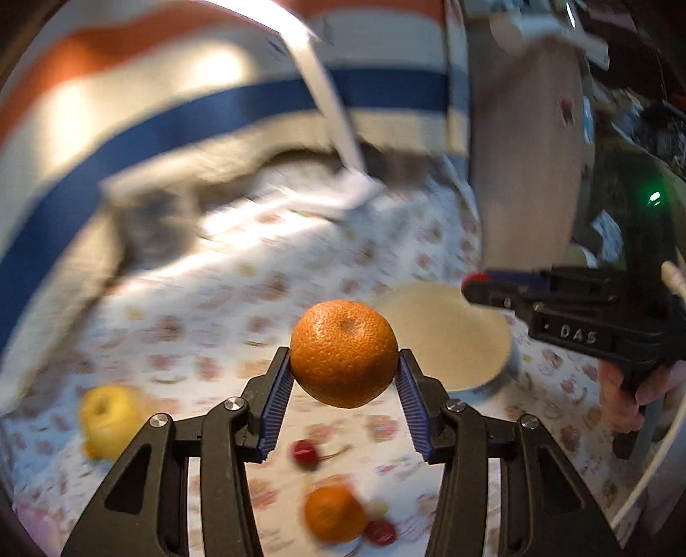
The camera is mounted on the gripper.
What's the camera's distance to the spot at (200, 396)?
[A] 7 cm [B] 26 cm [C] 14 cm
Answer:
[B]
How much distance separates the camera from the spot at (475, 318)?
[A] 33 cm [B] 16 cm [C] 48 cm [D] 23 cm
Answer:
[A]
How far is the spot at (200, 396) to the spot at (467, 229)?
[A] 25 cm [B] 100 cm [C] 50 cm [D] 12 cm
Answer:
[C]
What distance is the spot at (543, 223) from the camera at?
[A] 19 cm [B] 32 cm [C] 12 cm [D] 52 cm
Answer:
[B]
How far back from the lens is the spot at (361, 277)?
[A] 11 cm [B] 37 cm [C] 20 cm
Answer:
[B]
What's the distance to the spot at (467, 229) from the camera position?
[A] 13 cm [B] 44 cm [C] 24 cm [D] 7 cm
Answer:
[B]
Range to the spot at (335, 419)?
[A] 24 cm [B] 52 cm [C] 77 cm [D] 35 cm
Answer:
[A]
